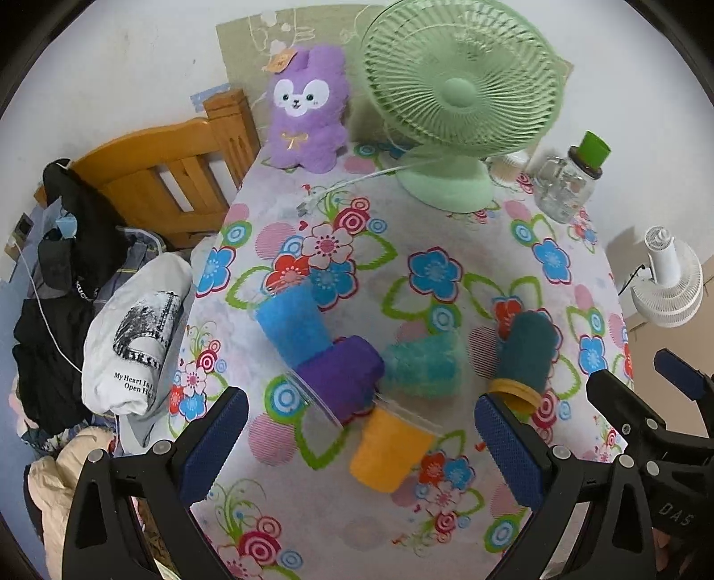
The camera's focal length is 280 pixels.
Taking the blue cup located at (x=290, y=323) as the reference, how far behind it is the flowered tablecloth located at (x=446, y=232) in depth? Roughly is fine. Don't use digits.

Five inches

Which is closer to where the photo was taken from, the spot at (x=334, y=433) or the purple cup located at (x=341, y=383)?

The purple cup located at (x=341, y=383)

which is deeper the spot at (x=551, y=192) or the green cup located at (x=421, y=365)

The spot at (x=551, y=192)

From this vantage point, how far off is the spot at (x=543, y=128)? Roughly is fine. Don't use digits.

Eight inches

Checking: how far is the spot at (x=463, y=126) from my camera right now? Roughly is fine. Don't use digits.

Nine inches

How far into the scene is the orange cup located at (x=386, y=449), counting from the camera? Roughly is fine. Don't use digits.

Eight inches

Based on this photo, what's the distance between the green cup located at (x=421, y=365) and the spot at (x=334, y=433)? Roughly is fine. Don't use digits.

Five inches

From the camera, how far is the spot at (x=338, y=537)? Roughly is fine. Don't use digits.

Nine inches

